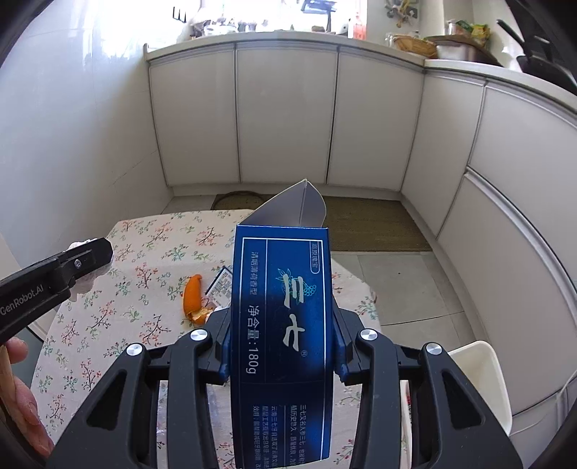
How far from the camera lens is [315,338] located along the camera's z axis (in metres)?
0.082

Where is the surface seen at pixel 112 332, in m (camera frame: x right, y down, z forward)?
(-0.282, 0.155, 0.260)

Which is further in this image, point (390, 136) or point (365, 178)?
point (365, 178)

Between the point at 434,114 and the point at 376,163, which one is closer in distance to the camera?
the point at 434,114

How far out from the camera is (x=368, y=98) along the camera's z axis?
2.436 feet

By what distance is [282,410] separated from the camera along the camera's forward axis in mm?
69

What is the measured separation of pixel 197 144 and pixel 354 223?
784 millimetres

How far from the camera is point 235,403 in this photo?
0.226ft

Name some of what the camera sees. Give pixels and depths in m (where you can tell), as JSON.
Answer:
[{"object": "white bin", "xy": [479, 375]}, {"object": "blue-and-white box", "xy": [221, 284], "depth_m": 0.322}, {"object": "dark blue carton", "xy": [283, 324], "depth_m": 0.082}, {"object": "brown mat", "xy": [371, 224], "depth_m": 0.936}]

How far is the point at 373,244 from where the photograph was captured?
0.837 meters

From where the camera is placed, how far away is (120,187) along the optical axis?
2.136ft

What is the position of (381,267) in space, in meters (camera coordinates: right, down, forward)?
(0.352, 0.102, 0.747)

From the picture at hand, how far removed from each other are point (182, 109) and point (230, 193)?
487 mm

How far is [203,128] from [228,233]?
65.1 centimetres

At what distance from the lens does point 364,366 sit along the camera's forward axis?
0.064 m

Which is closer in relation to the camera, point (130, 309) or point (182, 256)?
point (130, 309)

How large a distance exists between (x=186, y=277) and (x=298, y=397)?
1.093ft

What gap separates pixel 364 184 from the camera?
40.05 inches
